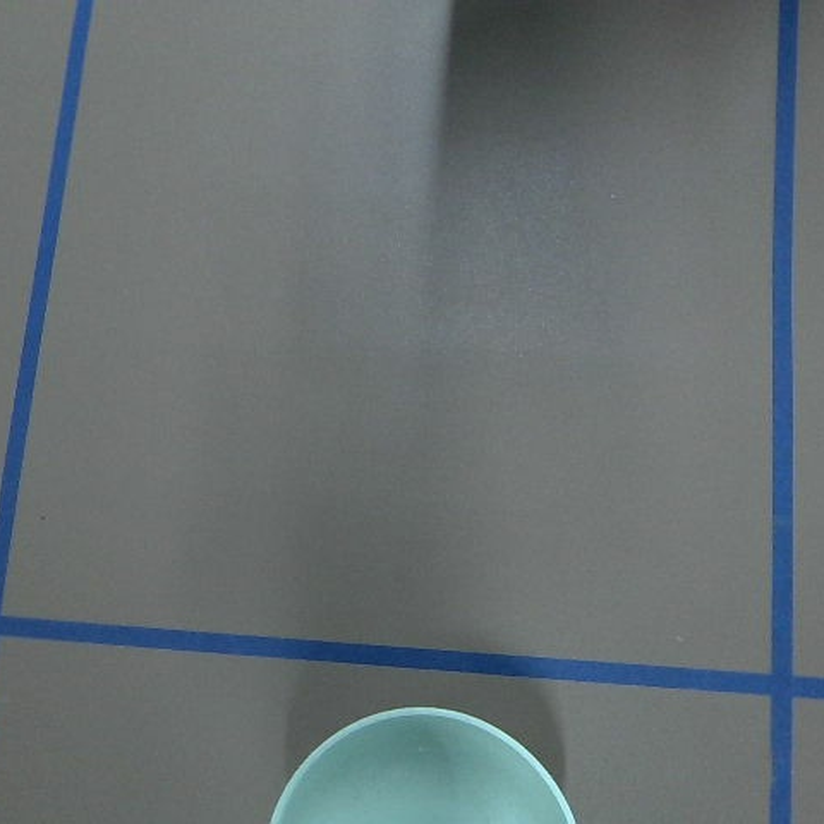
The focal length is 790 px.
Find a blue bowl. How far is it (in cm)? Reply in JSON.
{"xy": [416, 764], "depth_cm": 38.8}
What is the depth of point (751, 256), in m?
0.416
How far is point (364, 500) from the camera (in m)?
0.412
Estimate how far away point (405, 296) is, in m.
0.426
